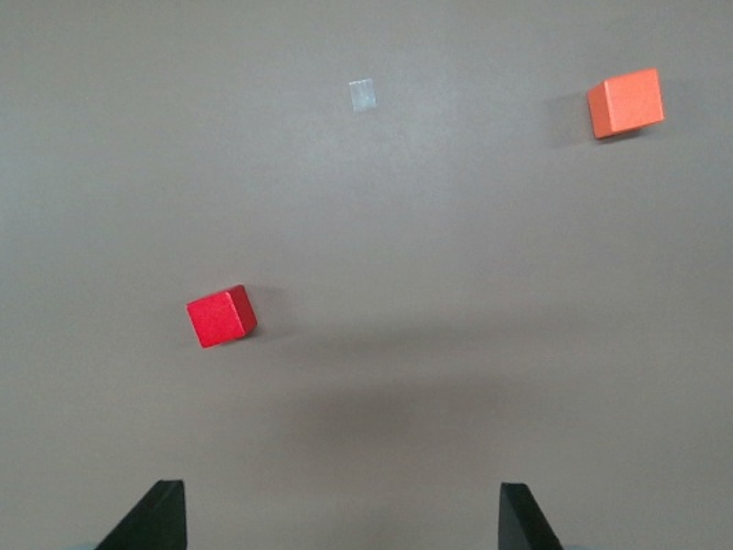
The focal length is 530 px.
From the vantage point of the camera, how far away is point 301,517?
2.023ft

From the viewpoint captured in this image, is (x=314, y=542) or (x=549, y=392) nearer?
(x=549, y=392)

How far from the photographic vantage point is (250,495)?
61.7 cm

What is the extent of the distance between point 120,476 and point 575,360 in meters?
0.54

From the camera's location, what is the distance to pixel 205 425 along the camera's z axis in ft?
2.00

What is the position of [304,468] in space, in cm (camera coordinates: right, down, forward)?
(-7.1, 22.3, 60.9)

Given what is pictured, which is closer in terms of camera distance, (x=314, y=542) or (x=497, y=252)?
(x=497, y=252)

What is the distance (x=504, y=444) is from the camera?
0.59 meters

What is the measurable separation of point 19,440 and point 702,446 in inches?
30.97

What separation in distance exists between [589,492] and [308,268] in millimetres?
406

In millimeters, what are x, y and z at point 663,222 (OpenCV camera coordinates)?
(312, -55, 551)

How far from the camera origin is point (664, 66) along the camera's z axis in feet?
1.75

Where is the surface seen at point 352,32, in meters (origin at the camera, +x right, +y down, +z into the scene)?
(-0.014, -0.247, 0.550)

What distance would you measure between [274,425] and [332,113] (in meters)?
0.35

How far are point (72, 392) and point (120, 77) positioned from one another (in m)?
0.36

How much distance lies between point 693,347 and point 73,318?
68.9 cm

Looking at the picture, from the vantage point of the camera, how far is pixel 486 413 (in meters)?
0.59

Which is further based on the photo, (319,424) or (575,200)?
(319,424)

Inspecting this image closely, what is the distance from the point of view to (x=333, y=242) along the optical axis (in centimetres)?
57.7

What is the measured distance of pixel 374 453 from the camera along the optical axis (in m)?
0.60

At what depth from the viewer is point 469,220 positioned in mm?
564
